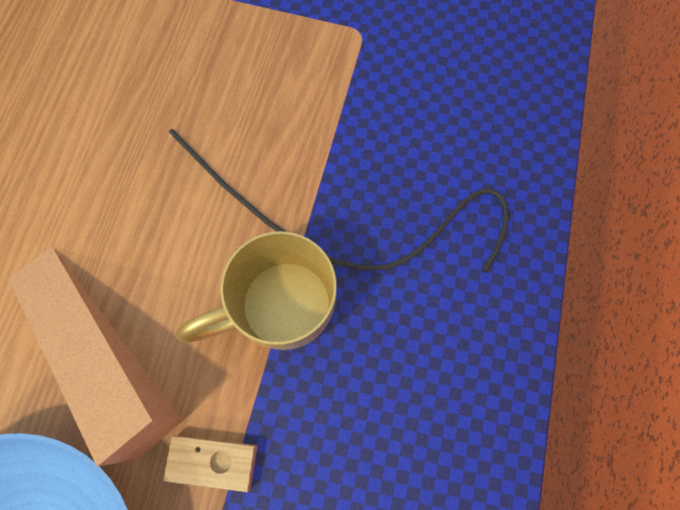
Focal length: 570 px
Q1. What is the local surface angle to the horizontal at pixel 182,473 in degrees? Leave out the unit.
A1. 0

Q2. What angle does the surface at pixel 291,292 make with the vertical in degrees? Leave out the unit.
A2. 90

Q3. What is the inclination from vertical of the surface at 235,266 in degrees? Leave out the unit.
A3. 1

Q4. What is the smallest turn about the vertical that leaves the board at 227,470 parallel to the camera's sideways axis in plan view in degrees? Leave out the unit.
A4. 7

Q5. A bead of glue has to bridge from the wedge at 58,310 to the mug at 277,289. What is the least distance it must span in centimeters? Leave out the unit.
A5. 4

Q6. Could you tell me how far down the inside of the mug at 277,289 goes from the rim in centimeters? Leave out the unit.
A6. 6

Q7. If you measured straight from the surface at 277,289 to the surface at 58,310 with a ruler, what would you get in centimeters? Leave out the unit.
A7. 16

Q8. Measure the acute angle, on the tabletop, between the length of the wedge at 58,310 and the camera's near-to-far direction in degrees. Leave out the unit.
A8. 41

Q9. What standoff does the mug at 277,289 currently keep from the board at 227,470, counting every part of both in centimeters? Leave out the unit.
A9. 7

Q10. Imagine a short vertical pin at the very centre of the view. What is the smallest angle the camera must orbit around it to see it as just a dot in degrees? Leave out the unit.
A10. 16

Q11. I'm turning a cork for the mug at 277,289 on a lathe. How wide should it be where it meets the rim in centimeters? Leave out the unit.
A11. 8

